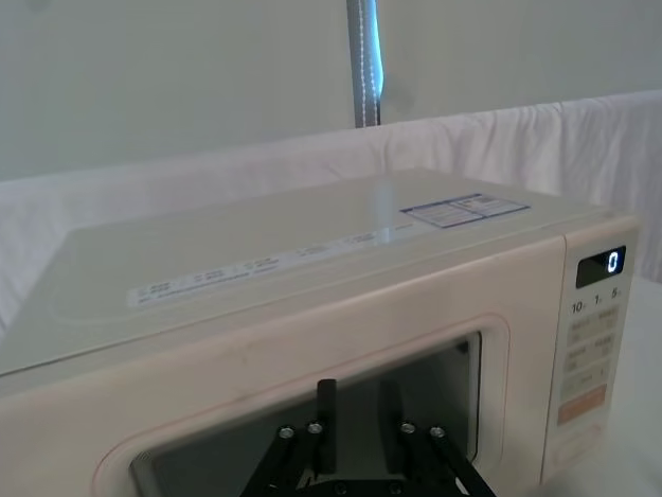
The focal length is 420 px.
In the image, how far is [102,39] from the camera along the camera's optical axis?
669 millimetres

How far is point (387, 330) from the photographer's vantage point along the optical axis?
0.780 feet

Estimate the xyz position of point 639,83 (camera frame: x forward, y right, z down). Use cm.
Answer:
(113.3, 84.1, -45.2)

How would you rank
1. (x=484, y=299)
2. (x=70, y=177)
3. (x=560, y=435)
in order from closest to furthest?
1. (x=484, y=299)
2. (x=560, y=435)
3. (x=70, y=177)

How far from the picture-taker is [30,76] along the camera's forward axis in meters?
0.649

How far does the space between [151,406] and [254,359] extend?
52 mm

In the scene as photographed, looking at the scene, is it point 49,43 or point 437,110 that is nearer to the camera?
point 49,43

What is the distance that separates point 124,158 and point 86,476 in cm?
64.3

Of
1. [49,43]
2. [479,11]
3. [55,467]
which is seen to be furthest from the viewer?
[479,11]

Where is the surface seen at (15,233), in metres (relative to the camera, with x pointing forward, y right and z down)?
(0.479, -0.363, -0.017)

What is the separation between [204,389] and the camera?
20.3 cm

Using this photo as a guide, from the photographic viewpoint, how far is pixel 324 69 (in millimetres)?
810

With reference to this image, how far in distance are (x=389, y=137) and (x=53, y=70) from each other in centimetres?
53.8

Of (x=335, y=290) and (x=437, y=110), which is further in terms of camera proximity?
(x=437, y=110)

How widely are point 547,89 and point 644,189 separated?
33.4cm

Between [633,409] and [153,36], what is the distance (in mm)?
859

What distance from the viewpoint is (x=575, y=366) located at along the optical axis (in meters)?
0.338

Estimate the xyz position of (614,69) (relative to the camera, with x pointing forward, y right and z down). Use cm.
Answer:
(108.9, 74.5, -47.0)

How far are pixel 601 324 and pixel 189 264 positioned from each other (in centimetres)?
32.7

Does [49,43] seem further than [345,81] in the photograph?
No

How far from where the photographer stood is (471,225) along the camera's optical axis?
32.8 cm

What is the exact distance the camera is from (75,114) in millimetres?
686

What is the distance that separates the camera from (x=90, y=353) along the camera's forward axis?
20.2 centimetres
